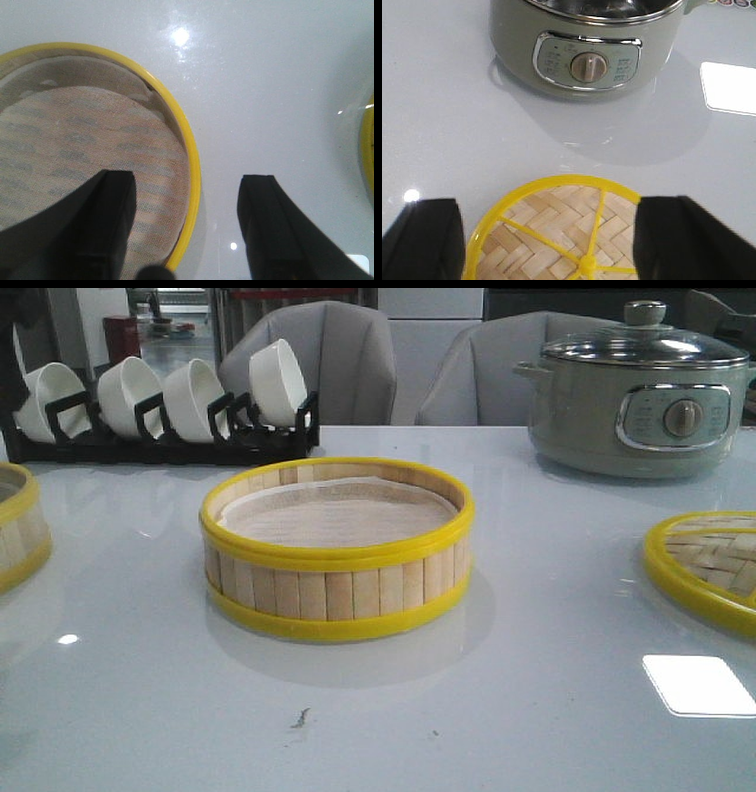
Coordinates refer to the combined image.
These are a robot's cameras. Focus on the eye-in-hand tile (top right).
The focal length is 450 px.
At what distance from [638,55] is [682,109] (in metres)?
0.131

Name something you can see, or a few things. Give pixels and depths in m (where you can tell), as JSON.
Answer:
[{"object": "grey-green electric pot", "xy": [590, 5]}, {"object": "woven bamboo lid", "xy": [558, 268], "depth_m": 0.406}]

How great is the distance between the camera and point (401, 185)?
0.471 meters

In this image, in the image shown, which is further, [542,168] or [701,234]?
[542,168]

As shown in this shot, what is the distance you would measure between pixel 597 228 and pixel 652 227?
339 mm

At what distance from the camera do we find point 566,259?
0.411 m

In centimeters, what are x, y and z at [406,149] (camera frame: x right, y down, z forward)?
(-18.4, 1.2, 50.0)

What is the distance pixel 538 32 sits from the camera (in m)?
0.482

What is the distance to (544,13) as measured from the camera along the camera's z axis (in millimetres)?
465

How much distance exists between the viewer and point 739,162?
558 mm

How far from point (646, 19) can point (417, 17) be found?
1.153 ft

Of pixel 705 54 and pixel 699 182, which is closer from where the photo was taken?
pixel 699 182

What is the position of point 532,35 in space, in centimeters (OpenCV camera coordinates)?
(-4.1, -11.6, 49.0)

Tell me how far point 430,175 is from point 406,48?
214mm

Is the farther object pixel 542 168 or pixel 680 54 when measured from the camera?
pixel 680 54

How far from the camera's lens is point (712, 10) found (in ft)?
2.454

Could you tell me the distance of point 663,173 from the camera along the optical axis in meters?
0.532

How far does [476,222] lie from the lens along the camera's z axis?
1.512 feet
